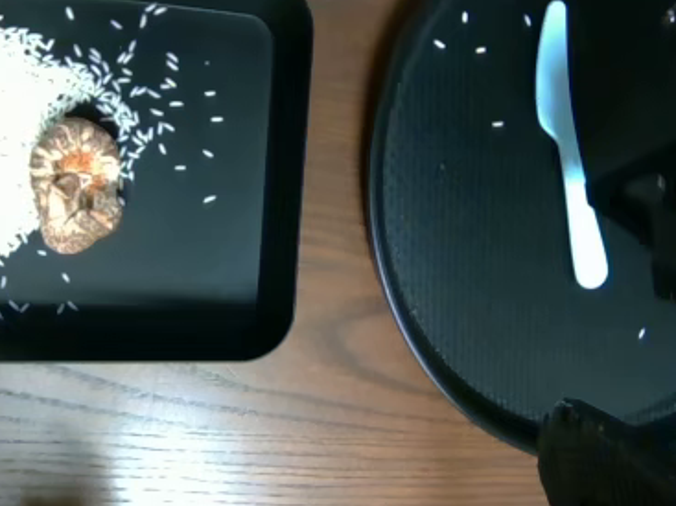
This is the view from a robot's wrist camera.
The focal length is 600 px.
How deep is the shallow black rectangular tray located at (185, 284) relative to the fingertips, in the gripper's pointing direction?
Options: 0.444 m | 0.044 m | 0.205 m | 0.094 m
0.205 m
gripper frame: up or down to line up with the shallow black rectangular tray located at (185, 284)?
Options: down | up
down
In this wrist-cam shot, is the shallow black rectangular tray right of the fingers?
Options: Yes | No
No
